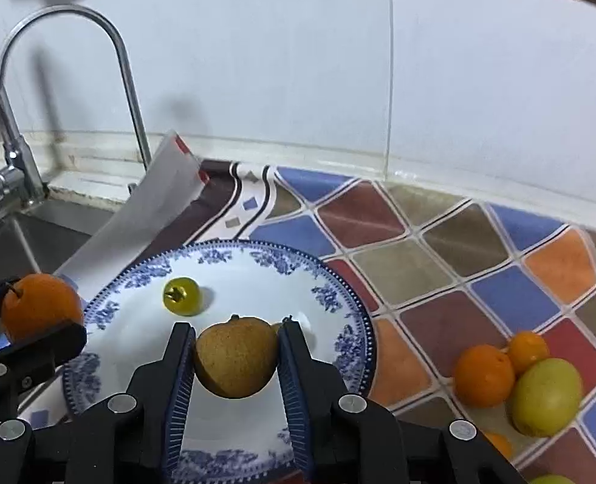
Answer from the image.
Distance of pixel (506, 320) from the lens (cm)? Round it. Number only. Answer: 27
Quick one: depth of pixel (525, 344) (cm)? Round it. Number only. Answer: 22
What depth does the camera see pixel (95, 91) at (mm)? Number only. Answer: 429
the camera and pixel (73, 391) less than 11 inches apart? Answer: yes
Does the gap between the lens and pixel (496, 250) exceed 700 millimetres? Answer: no
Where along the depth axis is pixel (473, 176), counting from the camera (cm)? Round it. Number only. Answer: 34
